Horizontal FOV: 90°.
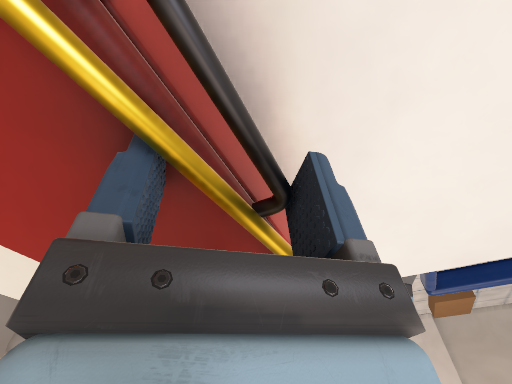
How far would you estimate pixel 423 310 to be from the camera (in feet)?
9.235

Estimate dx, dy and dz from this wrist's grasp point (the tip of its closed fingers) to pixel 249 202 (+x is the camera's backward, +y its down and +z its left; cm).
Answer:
(-2.6, 1.9, -0.7)

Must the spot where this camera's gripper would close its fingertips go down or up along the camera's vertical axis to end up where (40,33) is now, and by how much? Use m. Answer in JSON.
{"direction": "up", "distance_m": 0.027}

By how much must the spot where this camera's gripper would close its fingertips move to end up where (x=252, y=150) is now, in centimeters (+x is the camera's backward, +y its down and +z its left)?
(2.1, -0.5, -1.0)

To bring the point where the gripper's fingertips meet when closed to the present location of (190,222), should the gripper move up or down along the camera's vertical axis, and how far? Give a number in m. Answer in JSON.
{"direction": "down", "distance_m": 0.032}

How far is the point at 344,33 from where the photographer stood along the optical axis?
15.1cm

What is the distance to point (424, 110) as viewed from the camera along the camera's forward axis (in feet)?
0.615

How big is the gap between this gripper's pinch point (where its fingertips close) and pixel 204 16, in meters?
0.090

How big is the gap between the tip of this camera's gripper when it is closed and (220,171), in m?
0.008

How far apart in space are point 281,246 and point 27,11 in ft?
0.415

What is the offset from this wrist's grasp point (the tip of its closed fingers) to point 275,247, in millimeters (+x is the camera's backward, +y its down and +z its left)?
(-6, 42, -22)

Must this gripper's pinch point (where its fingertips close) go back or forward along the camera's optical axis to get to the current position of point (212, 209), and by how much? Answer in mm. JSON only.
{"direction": "forward", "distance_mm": 21}

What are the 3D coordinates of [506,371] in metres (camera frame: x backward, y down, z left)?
(-2.392, 1.688, -2.356)

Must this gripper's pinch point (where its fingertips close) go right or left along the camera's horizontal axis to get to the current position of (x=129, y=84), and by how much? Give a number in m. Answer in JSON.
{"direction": "left", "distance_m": 0.037}

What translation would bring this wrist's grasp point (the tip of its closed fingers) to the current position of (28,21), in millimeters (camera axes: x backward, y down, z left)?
(69, -29, 44)

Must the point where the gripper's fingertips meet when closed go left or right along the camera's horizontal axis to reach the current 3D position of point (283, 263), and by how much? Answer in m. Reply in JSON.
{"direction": "right", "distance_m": 0.019}

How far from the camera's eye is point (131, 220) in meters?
0.075

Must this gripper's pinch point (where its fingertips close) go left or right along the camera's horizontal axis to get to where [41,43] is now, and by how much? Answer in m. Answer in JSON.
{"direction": "left", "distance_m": 0.043}
